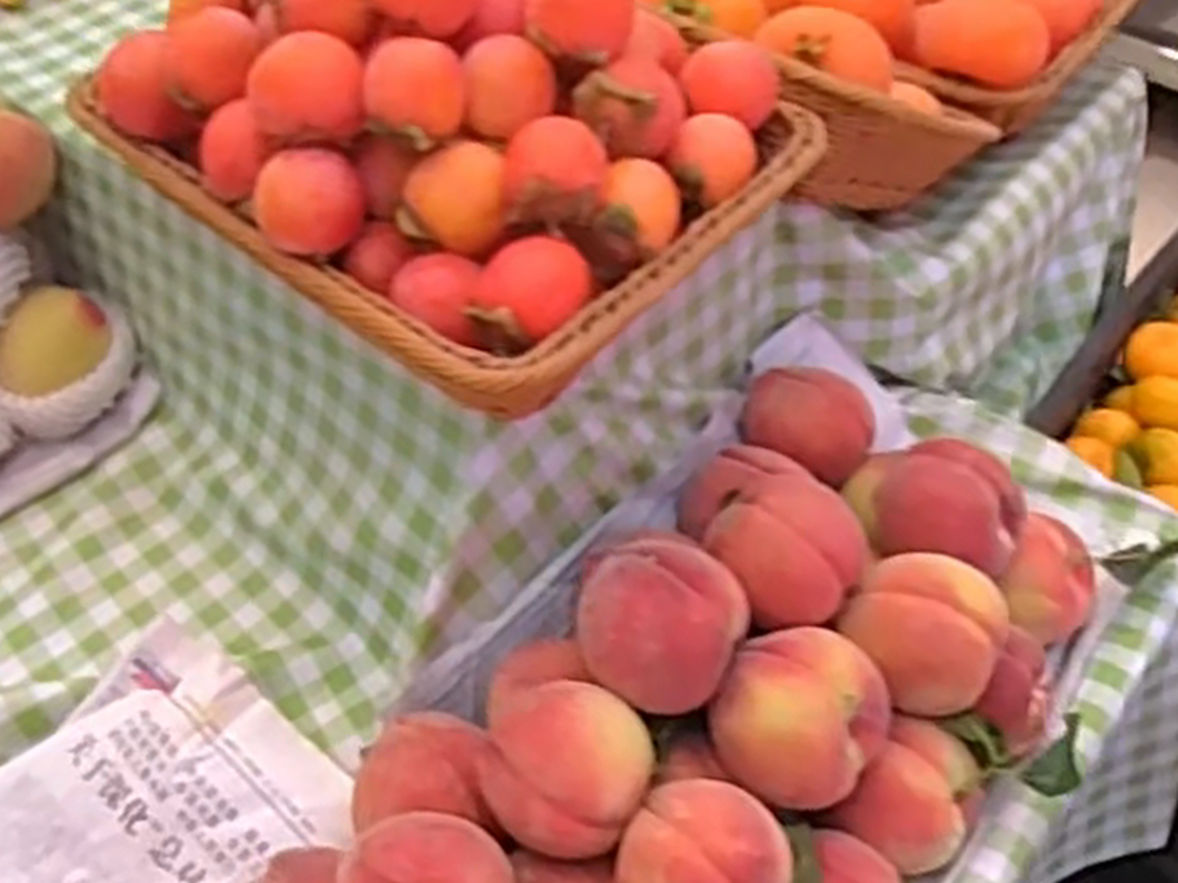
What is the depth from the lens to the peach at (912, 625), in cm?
53.5
